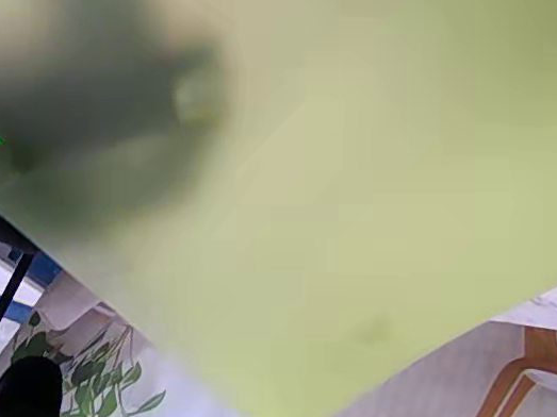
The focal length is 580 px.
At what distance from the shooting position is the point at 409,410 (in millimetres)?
591

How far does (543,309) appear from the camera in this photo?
0.447m

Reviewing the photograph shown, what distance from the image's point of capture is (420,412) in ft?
1.926

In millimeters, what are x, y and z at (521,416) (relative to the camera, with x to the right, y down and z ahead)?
(198, 177, 553)

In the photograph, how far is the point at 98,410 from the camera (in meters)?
0.691

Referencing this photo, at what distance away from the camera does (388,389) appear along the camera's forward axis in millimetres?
609

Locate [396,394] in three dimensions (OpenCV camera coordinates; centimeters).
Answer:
(10.9, 18.0, 60.3)

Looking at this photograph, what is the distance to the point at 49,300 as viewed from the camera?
2.997 feet

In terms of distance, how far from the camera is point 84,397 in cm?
70.6

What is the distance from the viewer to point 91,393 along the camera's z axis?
0.705 metres

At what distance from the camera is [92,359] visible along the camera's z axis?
29.79 inches
